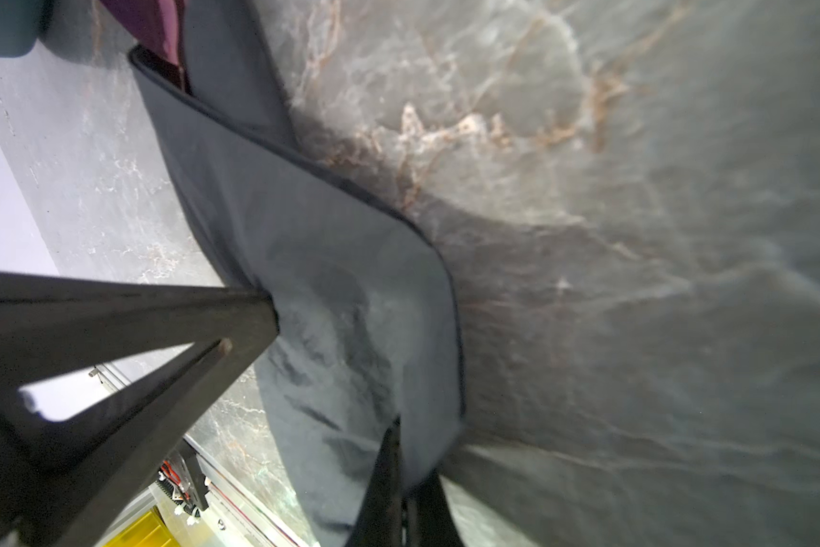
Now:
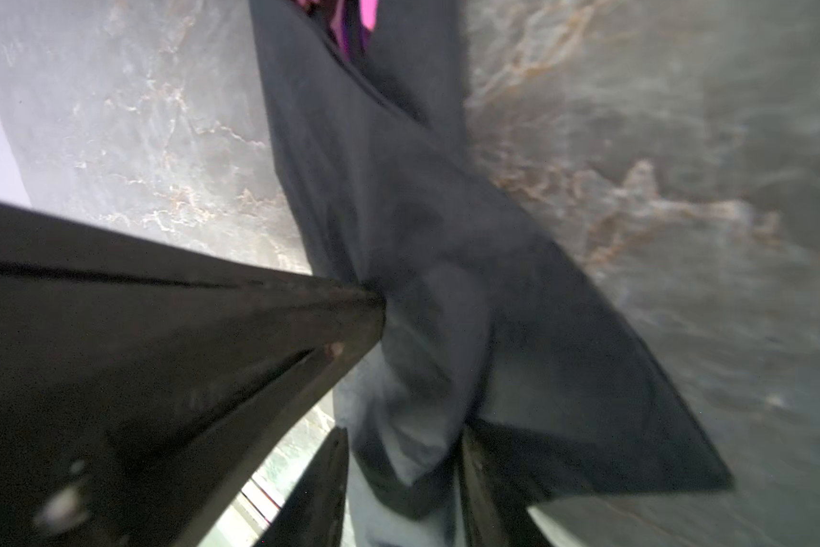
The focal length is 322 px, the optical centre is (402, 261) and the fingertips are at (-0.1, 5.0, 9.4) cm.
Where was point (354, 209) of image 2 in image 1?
[230, 220]
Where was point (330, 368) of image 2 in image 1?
[223, 362]
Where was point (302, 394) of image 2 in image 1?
[196, 386]
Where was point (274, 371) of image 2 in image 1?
[176, 375]
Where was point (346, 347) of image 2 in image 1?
[236, 342]
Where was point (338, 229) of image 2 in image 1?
[224, 243]
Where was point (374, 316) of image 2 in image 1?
[259, 312]
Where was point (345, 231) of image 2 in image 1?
[229, 242]
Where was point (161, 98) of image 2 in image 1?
[125, 173]
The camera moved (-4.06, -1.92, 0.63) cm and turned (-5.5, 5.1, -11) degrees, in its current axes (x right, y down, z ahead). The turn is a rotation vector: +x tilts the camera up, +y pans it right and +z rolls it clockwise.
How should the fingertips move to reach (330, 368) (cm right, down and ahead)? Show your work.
Same point in image 1: (223, 362)
Lens distortion: small
With the camera's turn undone = (223, 362) rotated by (5.5, -5.1, 11) degrees = (174, 294)
Shift in x = 174 - 330 = -156 px
Pixels from centre = 174 - 402 = -228 px
Depth = (focal length * move right - pixels from centre * move ahead) / shift = (322 * (-4.06) - (-228) * 0.63) / (-156) = (-1307.32 - (-143.64)) / (-156) = -1163.68 / (-156) = 7.5 cm
Right of the camera: about -1.7 cm
Down from the camera: about 2.3 cm
Offset = (right, down, depth) - fingertips = (-1.7, 2.3, 7.5) - (-0.1, 5.0, 9.4) = (-1.6, -2.7, -1.9) cm
Would the fingertips close on that exact spot? no
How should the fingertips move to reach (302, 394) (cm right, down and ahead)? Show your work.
Same point in image 1: (196, 386)
Lens distortion: small
With the camera's turn undone = (196, 386) rotated by (5.5, -5.1, 11) degrees = (141, 313)
Shift in x = 141 - 302 = -161 px
Pixels from centre = 141 - 402 = -261 px
Depth = (focal length * move right - pixels from centre * move ahead) / shift = (322 * (-4.06) - (-261) * 0.63) / (-161) = (-1307.32 - (-164.43)) / (-161) = -1142.89 / (-161) = 7.1 cm
Right of the camera = (x - centre x) * depth / focal length = (302 - 402) * 7.1 / 322 = -2.2 cm
Down from the camera = (y - centre y) * depth / focal length = (394 - 261) * 7.1 / 322 = 2.9 cm
Offset = (right, down, depth) - fingertips = (-2.2, 2.9, 7.1) - (-0.1, 5.0, 9.4) = (-2.1, -2.1, -2.3) cm
Would the fingertips close on that exact spot? no
